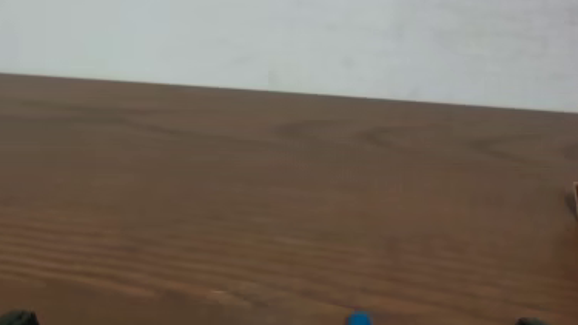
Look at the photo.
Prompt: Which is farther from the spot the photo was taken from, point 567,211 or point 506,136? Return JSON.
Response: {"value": "point 506,136"}

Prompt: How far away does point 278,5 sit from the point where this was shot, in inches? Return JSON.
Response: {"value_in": 22.7}

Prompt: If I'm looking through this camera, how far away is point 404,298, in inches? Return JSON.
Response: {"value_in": 13.4}

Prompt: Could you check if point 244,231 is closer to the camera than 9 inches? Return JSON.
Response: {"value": false}

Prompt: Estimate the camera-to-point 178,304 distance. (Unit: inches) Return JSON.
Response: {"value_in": 12.7}

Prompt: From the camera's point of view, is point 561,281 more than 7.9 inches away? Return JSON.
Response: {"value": true}

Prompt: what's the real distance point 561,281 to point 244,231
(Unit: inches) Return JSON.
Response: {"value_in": 9.2}

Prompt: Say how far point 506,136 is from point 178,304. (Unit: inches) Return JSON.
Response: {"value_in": 15.8}

